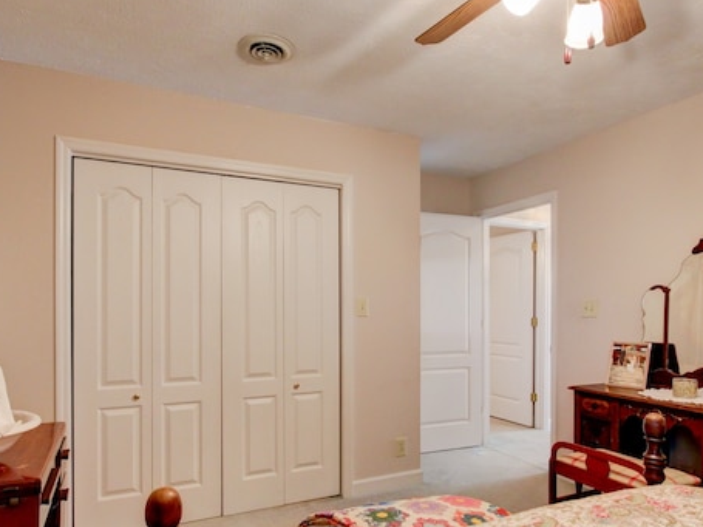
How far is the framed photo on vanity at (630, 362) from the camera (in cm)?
296.9
